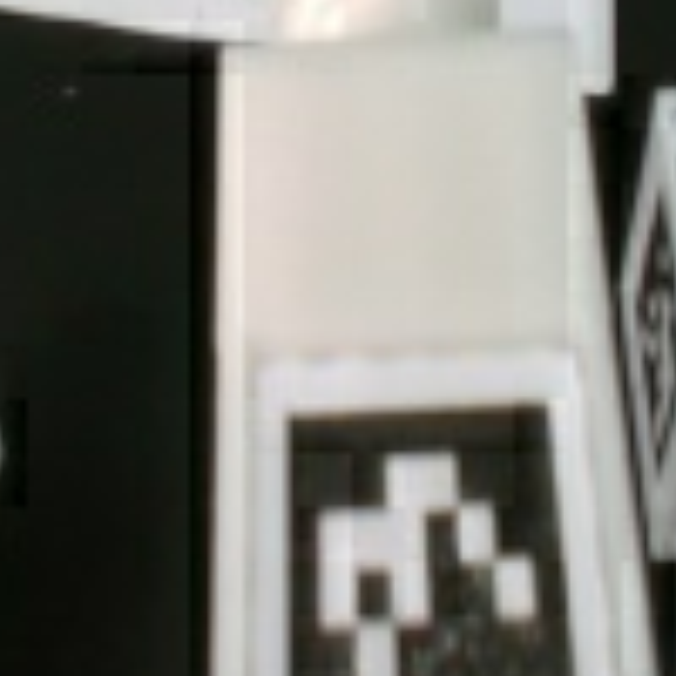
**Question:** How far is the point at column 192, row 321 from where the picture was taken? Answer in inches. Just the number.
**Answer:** 7.3

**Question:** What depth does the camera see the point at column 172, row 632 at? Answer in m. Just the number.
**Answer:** 0.168

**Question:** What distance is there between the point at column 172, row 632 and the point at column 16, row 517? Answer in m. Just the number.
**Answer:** 0.029

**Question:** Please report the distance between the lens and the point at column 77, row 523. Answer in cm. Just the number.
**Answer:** 17.4

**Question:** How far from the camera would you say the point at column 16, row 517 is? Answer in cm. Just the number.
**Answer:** 17.5

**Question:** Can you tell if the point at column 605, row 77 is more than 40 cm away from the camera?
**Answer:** no

